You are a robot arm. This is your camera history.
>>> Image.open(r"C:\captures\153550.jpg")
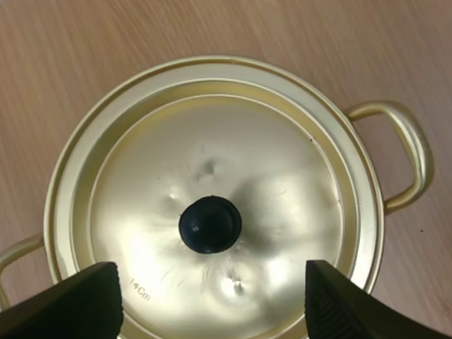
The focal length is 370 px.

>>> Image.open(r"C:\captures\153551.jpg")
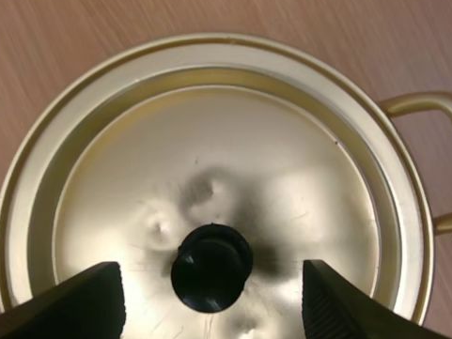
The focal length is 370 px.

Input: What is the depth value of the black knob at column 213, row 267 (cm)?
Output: 11.8 centimeters
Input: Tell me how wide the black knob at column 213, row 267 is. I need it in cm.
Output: 2.4 centimeters
